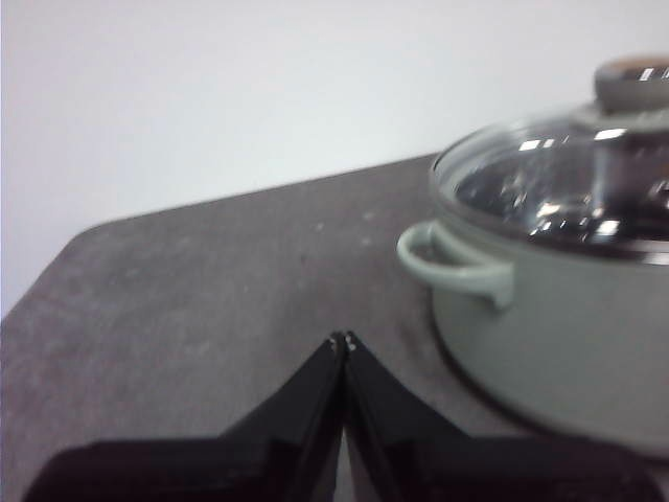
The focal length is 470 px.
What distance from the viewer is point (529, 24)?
0.739 metres

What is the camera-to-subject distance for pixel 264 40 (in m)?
0.699

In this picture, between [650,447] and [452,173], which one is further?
[452,173]

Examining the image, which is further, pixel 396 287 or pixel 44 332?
pixel 44 332

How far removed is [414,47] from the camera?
73.3cm

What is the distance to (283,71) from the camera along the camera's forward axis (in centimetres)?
72.3

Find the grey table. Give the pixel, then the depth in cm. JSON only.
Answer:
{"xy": [210, 283], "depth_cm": 53.3}

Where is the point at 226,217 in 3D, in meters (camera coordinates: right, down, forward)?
(-0.175, -0.052, 0.715)

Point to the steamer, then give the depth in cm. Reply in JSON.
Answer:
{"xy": [564, 335], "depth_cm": 23.1}

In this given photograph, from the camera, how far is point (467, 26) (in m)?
0.729

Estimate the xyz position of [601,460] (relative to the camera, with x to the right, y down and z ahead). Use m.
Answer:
(0.029, 0.024, 0.054)

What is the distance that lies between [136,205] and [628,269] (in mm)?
740

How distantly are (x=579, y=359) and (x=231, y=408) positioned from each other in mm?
242

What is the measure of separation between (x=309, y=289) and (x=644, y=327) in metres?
0.324

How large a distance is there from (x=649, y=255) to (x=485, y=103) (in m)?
0.660

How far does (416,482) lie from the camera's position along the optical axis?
0.055 m

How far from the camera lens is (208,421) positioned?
34.7 cm

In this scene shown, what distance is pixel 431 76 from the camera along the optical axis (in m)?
0.759

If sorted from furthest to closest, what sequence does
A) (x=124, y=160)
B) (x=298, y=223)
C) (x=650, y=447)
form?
(x=124, y=160) > (x=298, y=223) > (x=650, y=447)
